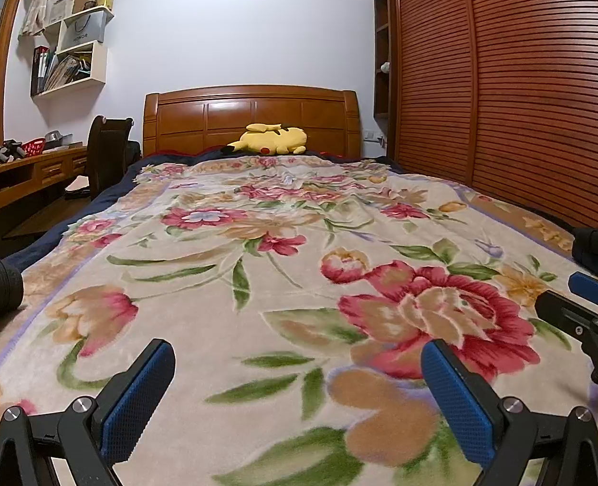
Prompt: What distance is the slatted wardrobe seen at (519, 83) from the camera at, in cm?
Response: about 70.3 centimetres

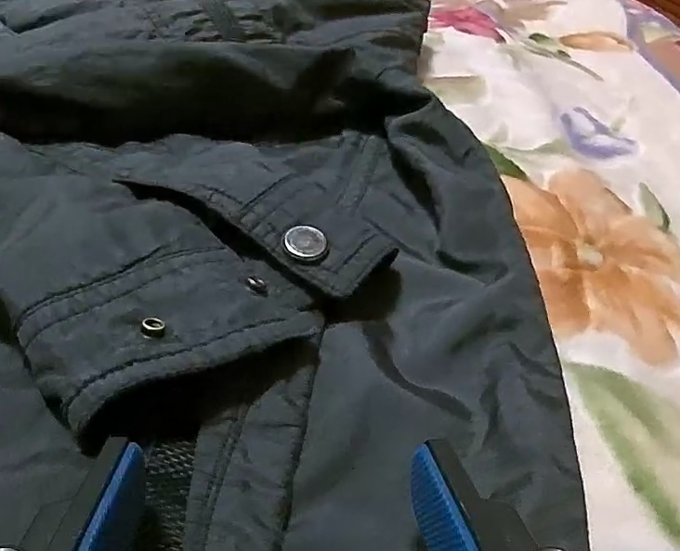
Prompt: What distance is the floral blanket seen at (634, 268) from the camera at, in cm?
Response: about 24.6 centimetres

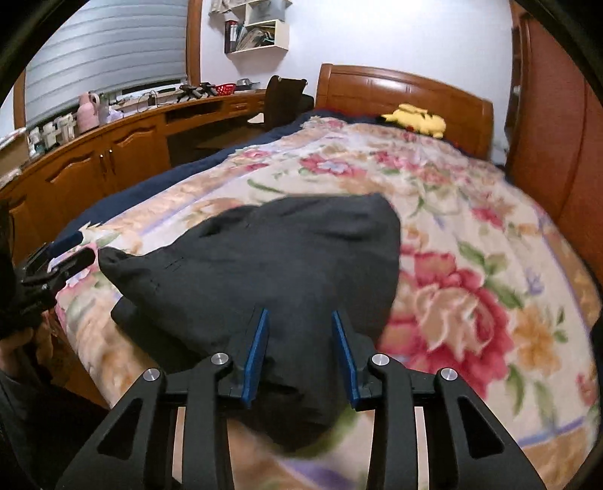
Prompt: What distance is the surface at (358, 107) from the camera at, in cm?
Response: about 140.8 centimetres

